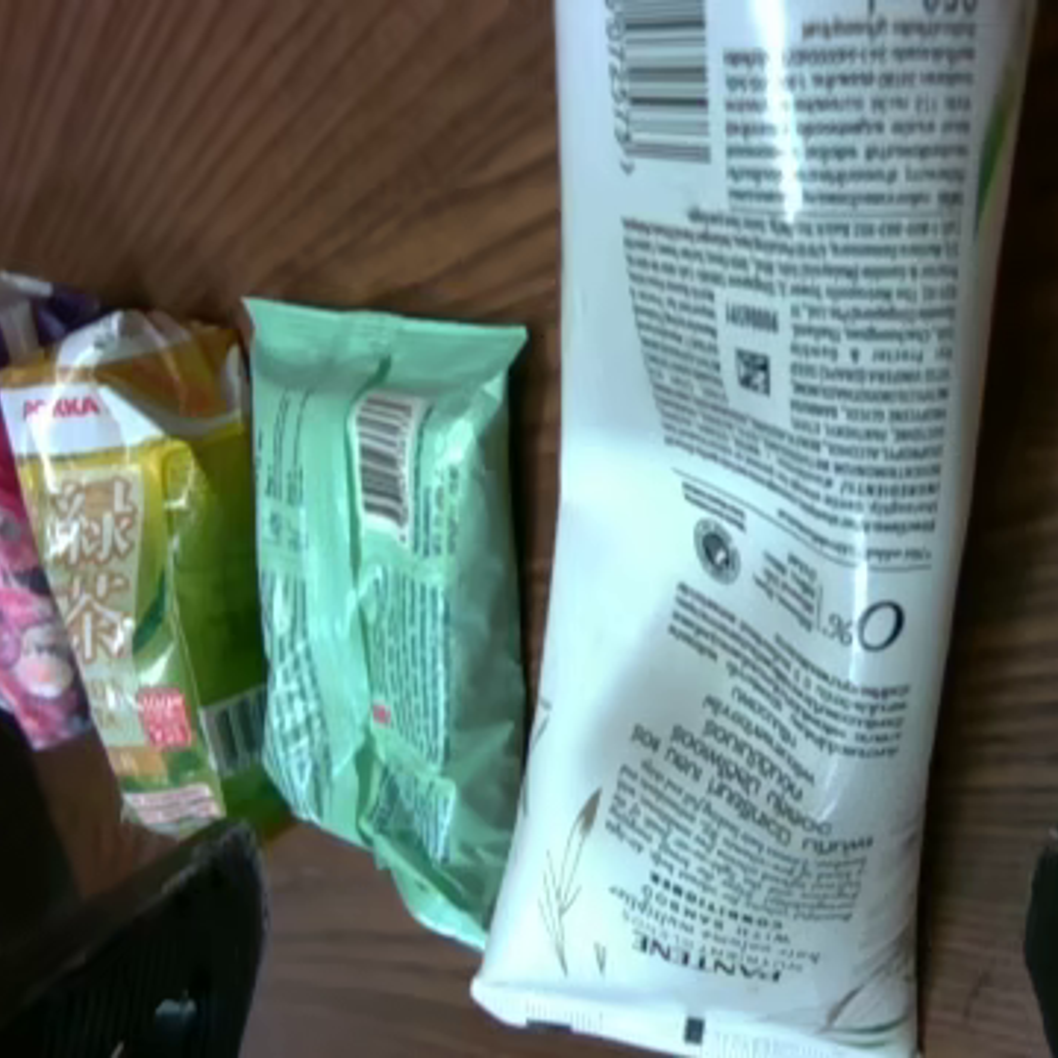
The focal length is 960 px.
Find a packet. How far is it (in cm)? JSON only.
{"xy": [377, 386], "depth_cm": 18.3}
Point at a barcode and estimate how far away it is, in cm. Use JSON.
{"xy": [659, 92], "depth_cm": 8.8}
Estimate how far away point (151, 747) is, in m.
0.235
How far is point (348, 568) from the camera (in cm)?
19.3
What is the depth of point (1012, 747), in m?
0.133
